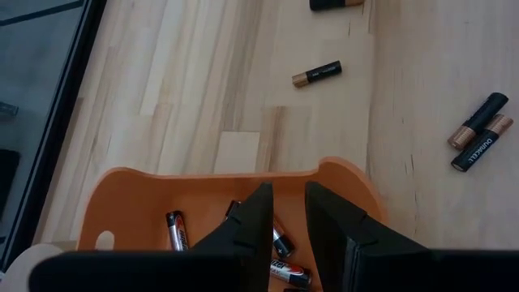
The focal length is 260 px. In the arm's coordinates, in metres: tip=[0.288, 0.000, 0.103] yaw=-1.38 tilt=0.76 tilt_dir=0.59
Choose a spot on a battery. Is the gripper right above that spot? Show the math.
Battery: at (173, 216)
Spot straight below the gripper: (322, 215)
Error right in the picture ~ -0.133 m
Error up in the picture ~ 0.002 m
Picture right, in the arm's axes = (cos(yaw), sin(yaw)) = (cos(-1.38), sin(-1.38)) = (0.190, -0.982)
Picture up, in the arm's axes = (-sin(yaw), cos(yaw)) = (0.982, 0.190)
Move = error right * picture right + error up * picture up = -0.133 * (0.190, -0.982) + 0.002 * (0.982, 0.190) = (-0.023, 0.131) m
New position = tip + move = (0.288, 0.000) + (-0.023, 0.131) = (0.265, 0.131) m
Length of the move = sqrt((-0.023)**2 + 0.131**2) = 0.133 m
Lined up (within 0.02 m)? 0.133 >= 0.02, so no
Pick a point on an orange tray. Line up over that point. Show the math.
Orange tray: at (134, 198)
Spot straight below the gripper: (322, 215)
Error right in the picture ~ -0.146 m
Error up in the picture ~ 0.014 m
Picture right, in the arm's axes = (cos(yaw), sin(yaw)) = (cos(-1.38), sin(-1.38)) = (0.190, -0.982)
Picture up, in the arm's axes = (-sin(yaw), cos(yaw)) = (0.982, 0.190)
Move = error right * picture right + error up * picture up = -0.146 * (0.190, -0.982) + 0.014 * (0.982, 0.190) = (-0.014, 0.146) m
New position = tip + move = (0.288, 0.000) + (-0.014, 0.146) = (0.274, 0.146) m
Length of the move = sqrt((-0.014)**2 + 0.146**2) = 0.147 m
Lined up already (within 0.02 m)? 0.147 >= 0.02, so no
